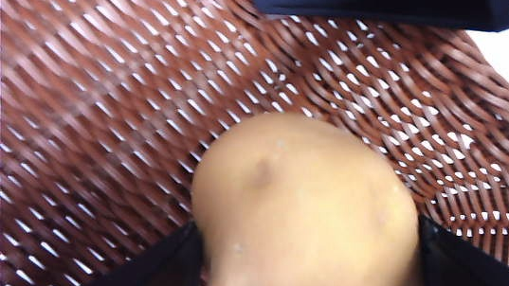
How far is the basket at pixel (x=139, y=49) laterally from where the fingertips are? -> It comes to 2.8 in left.
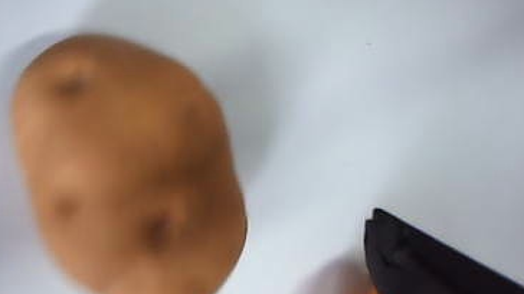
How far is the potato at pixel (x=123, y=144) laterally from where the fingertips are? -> It comes to 0.6 in left.
